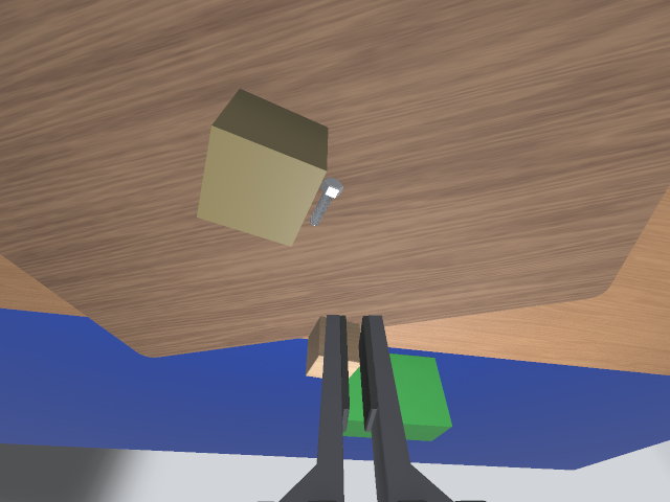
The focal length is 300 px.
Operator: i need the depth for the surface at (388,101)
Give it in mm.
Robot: 176 mm
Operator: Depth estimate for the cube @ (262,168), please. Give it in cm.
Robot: 14.5 cm
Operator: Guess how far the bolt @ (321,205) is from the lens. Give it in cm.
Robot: 21.4 cm
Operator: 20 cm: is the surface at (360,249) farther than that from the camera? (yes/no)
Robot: yes
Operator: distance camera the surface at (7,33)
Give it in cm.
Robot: 15.3 cm
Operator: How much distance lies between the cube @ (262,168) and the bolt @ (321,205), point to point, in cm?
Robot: 7.3 cm
